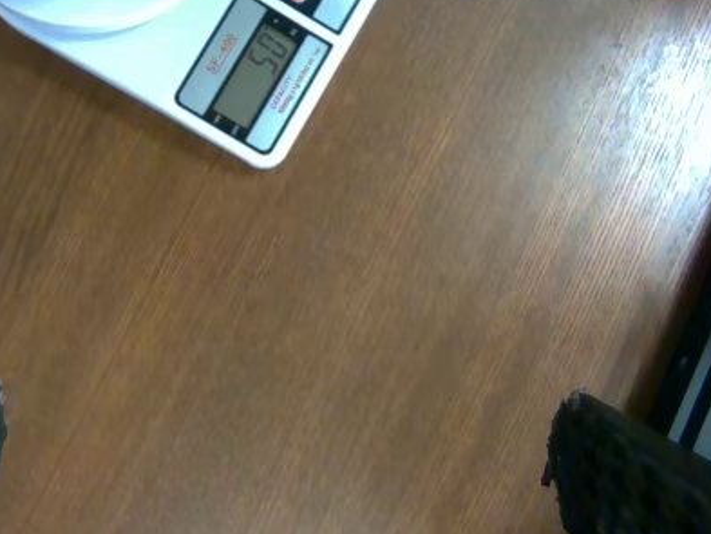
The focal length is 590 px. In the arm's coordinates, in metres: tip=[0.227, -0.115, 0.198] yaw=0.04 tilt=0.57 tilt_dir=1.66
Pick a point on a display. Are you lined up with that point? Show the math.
Display: pixel (272, 49)
Going straight down, the gripper lands at: (297, 324)
Error right in the image ≈ -0.013 m
Error up in the image ≈ 0.139 m
Image right, in the arm's axes = (cos(yaw), sin(yaw)) = (cos(0.04), sin(0.04)) = (0.999, 0.040)
Image up, in the arm's axes = (-sin(yaw), cos(yaw)) = (-0.040, 0.999)
Move = error right × image right + error up × image up = -0.013 × (0.999, 0.040) + 0.139 × (-0.040, 0.999) = (-0.019, 0.138) m
Goal = tip + move = (0.227, -0.115) + (-0.019, 0.138) = (0.208, 0.023) m
Distance to move = √((-0.019)² + 0.138²) = 0.139 m
Lined up (within 0.02 m)? 0.139 ≥ 0.02, so no
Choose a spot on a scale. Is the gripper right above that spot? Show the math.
Scale: pixel (210, 13)
Going straight down, the gripper lands at: (297, 324)
Error right in the image ≈ -0.044 m
Error up in the image ≈ 0.156 m
Image right, in the arm's axes = (cos(yaw), sin(yaw)) = (cos(0.04), sin(0.04)) = (0.999, 0.040)
Image up, in the arm's axes = (-sin(yaw), cos(yaw)) = (-0.040, 0.999)
Move = error right × image right + error up × image up = -0.044 × (0.999, 0.040) + 0.156 × (-0.040, 0.999) = (-0.050, 0.154) m
Goal = tip + move = (0.227, -0.115) + (-0.050, 0.154) = (0.177, 0.039) m
Distance to move = √((-0.050)² + 0.154²) = 0.162 m
Lined up (within 0.02 m)? 0.162 ≥ 0.02, so no
